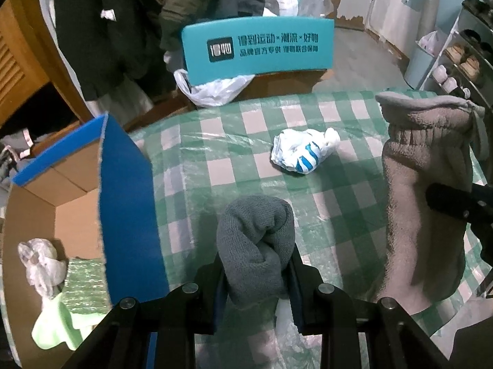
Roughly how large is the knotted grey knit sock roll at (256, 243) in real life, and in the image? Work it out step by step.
Actual size ≈ 4.8 cm
Edges: (249, 195), (265, 301)
Size in pixels = sqrt((265 - 249)^2 + (301 - 195)^2) = 107 px
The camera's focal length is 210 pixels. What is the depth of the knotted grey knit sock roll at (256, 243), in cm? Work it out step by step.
Depth = focal length * actual size / size in pixels = 210 * 4.8 / 107 = 9.4 cm
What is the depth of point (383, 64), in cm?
100.3
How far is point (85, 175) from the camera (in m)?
0.216
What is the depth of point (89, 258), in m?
0.213
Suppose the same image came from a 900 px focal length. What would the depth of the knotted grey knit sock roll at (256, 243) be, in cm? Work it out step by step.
Depth = focal length * actual size / size in pixels = 900 * 4.8 / 107 = 40.4 cm
